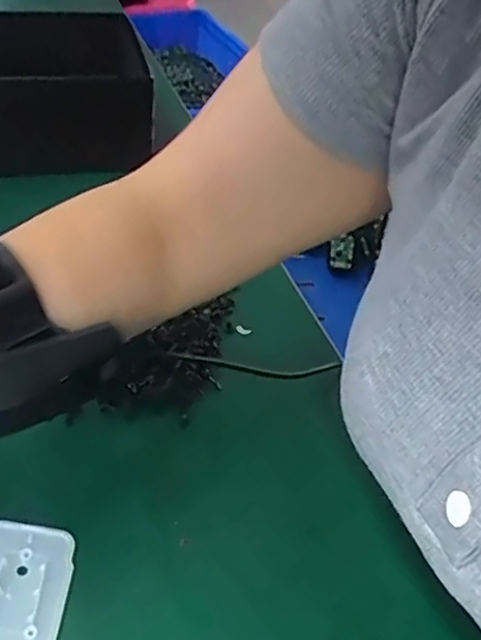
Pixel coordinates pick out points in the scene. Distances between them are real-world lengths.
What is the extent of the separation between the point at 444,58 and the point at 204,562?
0.242 metres

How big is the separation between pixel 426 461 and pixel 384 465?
2.3cm

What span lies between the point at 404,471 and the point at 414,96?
0.138 metres

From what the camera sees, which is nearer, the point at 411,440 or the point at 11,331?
the point at 411,440

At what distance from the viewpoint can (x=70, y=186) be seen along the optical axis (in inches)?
22.18

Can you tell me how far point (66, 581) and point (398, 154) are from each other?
23.9 centimetres

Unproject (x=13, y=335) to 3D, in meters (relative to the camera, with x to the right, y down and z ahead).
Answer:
(-0.102, 0.007, 0.278)

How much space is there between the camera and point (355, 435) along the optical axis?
25.8 centimetres

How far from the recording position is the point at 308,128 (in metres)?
0.268

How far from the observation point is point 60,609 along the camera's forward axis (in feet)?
0.901

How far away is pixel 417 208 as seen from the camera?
24.5 cm

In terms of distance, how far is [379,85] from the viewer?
0.817 feet

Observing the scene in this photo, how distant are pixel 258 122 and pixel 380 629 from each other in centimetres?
24.6

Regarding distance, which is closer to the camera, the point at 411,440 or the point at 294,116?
the point at 411,440

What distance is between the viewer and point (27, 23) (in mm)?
627

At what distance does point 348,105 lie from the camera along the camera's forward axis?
257 mm

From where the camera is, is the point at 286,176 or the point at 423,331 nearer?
the point at 423,331

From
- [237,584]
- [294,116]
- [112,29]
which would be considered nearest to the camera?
[294,116]

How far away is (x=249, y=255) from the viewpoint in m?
0.324

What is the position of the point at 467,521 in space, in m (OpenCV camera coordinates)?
(0.072, 0.065, 0.200)

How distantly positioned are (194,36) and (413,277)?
155.7cm

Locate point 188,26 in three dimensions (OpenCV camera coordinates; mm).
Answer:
(-131, -721, 1607)

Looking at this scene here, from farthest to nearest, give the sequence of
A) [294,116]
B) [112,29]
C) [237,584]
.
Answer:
[112,29] → [237,584] → [294,116]
